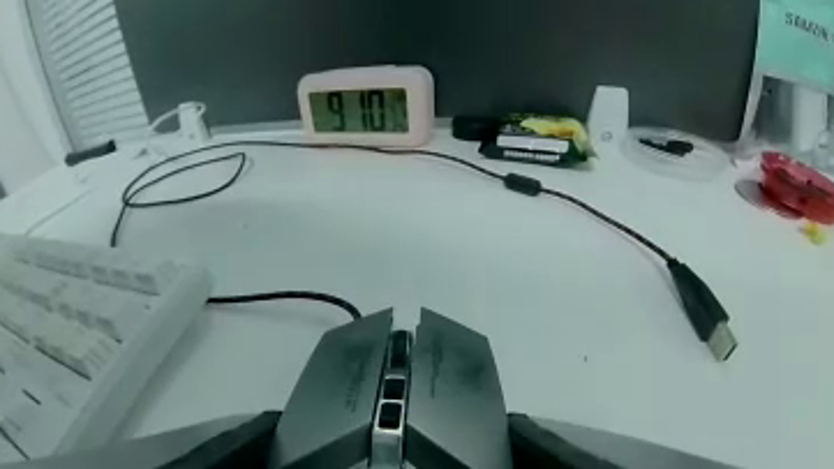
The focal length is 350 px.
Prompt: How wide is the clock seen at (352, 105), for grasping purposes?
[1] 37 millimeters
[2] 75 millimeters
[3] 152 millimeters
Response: [2] 75 millimeters

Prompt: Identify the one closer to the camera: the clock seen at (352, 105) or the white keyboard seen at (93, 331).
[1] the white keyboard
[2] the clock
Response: [1] the white keyboard

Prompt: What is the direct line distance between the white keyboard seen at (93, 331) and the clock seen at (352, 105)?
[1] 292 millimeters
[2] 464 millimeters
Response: [1] 292 millimeters

